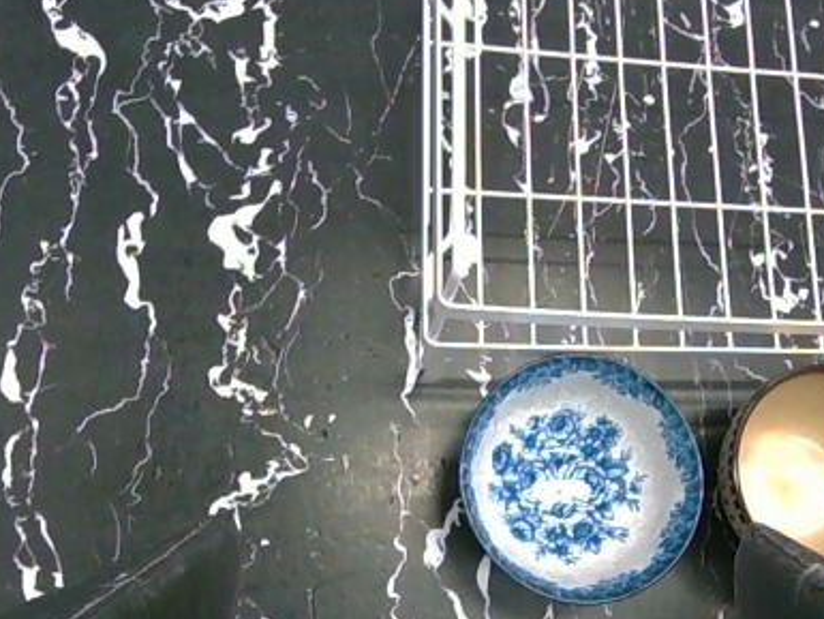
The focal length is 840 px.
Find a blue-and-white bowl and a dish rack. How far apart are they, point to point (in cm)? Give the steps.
Blue-and-white bowl: at (583, 472), depth ≈ 44.3 cm
Dish rack: at (715, 133), depth ≈ 51.1 cm
Offset across the image ≈ 22.1 cm
Depth offset = 51.1 − 44.3 = 6.8 cm
Straight-line distance = √(offset across the image² + depth offset²) = √(22.1² + 6.8²) = 23.1 cm
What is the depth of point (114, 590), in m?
0.109
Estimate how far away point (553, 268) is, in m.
0.474
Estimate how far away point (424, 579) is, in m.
0.427
